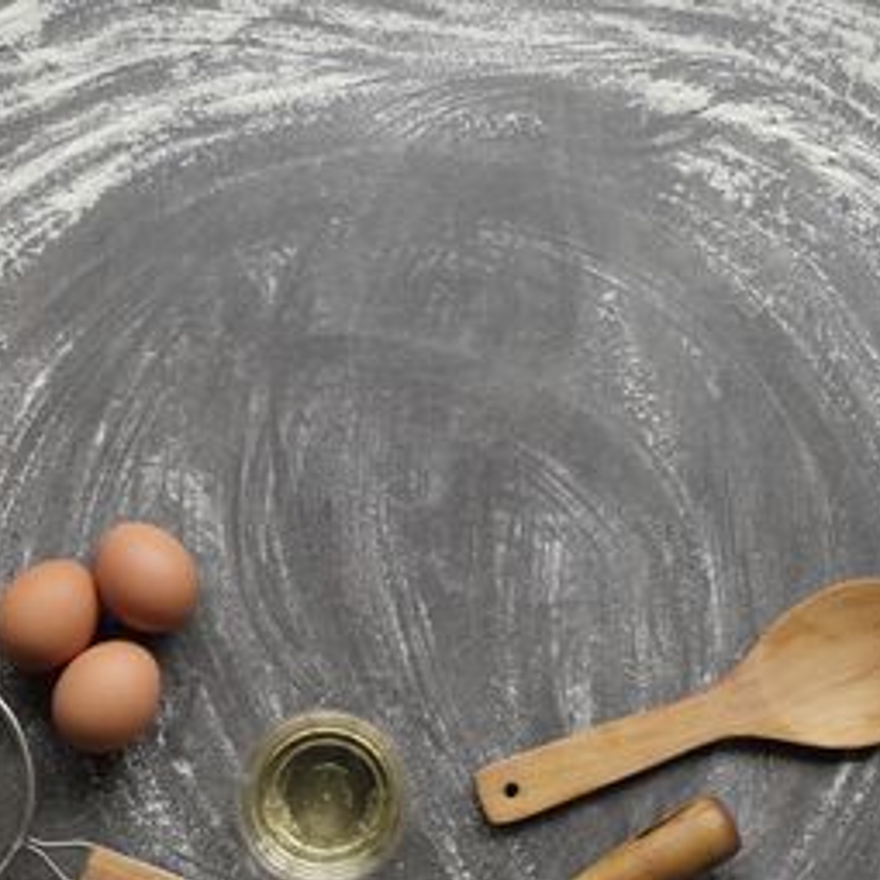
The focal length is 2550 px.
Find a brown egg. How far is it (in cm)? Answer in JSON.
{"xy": [146, 578], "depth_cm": 118.5}
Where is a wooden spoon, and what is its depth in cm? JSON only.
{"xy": [767, 695], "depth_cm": 123.2}
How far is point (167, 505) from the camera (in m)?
1.244
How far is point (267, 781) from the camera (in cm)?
124.0
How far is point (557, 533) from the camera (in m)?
1.244
